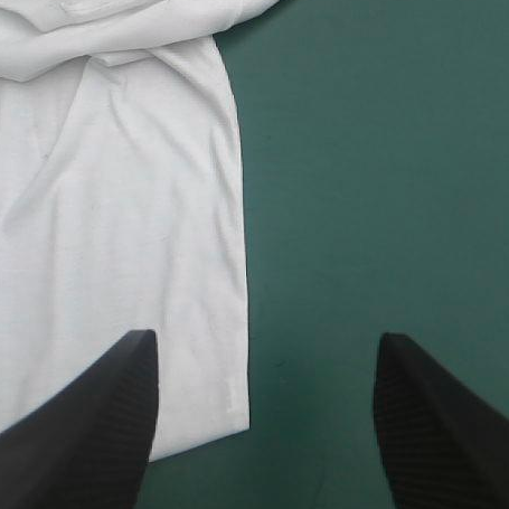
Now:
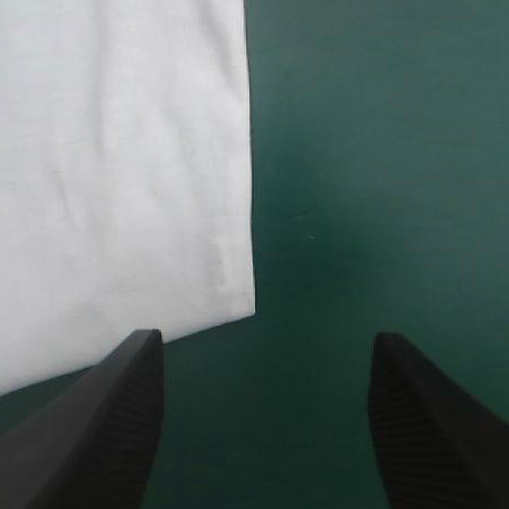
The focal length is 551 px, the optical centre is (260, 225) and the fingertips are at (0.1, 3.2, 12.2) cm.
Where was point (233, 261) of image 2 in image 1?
[237, 393]
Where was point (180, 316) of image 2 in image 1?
[204, 428]
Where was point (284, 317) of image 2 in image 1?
[266, 431]
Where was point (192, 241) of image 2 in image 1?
[213, 380]
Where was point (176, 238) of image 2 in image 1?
[204, 379]
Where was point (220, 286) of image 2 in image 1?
[229, 409]
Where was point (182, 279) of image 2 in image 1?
[206, 404]
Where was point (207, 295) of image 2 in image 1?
[221, 414]
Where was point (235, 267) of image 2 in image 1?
[238, 397]
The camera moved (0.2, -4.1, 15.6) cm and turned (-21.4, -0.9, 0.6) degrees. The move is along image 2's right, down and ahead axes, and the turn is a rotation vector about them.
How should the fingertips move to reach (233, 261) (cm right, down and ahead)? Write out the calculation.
Same point in image 1: (237, 393)
Lens distortion: small
Corrected for the turn = (237, 393) rotated by (21.4, 0.9, -0.6) degrees = (247, 182)
Parallax in y = 182 - 261 = -79 px
Pixels from centre = 182 - 225 = -43 px
Depth = (focal length * move down - pixels from centre * move ahead) / parallax = (551 * (-4.1) - (-43) * 15.6) / (-79) = (-2259.1 - (-670.8)) / (-79) = -1588.3 / (-79) = 20.1 cm
Right of the camera = (x - centre x) * depth / focal length = (233 - 260) * 20.1 / 551 = -1.0 cm
Down from the camera = (y - centre y) * depth / focal length = (261 - 225) * 20.1 / 551 = 1.3 cm
Offset = (right, down, depth) - fingertips = (-1.0, 1.3, 20.1) - (0.1, 3.2, 12.2) = (-1.1, -1.9, 7.9) cm
Would closing now pinch that exact spot? no
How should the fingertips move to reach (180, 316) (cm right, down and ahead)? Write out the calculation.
Same point in image 1: (204, 428)
Lens distortion: small
Corrected for the turn = (204, 428) rotated by (21.4, 0.9, -0.6) degrees = (217, 214)
Parallax in y = 214 - 316 = -102 px
Pixels from centre = 214 - 225 = -11 px
Depth = (focal length * move down - pixels from centre * move ahead) / parallax = (551 * (-4.1) - (-11) * 15.6) / (-102) = (-2259.1 - (-171.6)) / (-102) = -2087.5 / (-102) = 20.5 cm
Right of the camera = (x - centre x) * depth / focal length = (180 - 260) * 20.5 / 551 = -3.0 cm
Down from the camera = (y - centre y) * depth / focal length = (316 - 225) * 20.5 / 551 = 3.4 cm
Offset = (right, down, depth) - fingertips = (-3.0, 3.4, 20.5) - (0.1, 3.2, 12.2) = (-3.1, 0.2, 8.3) cm
Would closing now pinch that exact spot? no
